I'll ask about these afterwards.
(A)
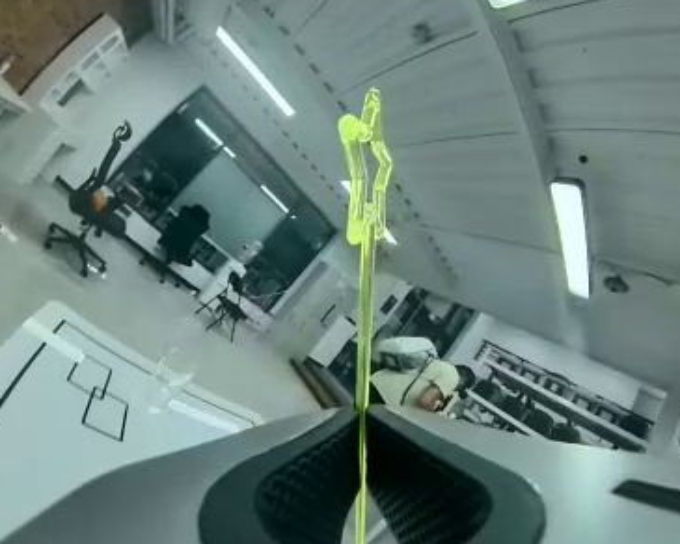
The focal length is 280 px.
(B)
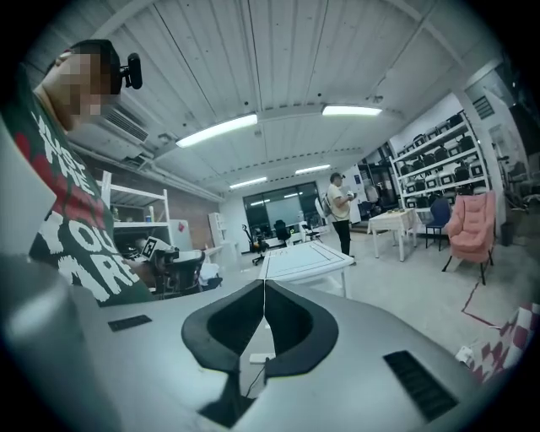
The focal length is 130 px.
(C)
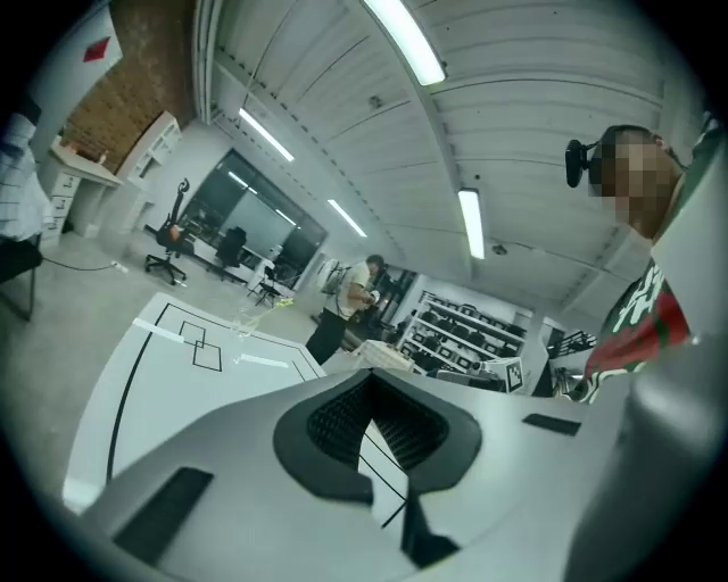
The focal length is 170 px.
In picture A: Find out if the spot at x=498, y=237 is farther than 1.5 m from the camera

Yes

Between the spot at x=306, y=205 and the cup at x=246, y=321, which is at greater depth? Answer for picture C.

spot at x=306, y=205

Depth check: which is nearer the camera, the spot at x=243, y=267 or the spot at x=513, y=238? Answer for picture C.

spot at x=513, y=238

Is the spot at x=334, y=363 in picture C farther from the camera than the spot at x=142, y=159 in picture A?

No

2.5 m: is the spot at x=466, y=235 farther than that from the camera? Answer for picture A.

Yes

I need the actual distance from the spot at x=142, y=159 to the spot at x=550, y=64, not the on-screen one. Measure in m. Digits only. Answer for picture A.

5.01

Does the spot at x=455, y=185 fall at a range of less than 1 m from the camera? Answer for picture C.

No

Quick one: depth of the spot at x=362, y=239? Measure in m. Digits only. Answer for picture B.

3.42

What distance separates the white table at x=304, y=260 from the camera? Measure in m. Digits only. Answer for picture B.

0.93

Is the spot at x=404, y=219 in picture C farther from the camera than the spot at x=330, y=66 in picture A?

Yes

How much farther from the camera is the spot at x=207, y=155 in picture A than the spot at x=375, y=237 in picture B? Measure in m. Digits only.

2.29

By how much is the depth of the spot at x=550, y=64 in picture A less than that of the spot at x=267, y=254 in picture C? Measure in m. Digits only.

3.19

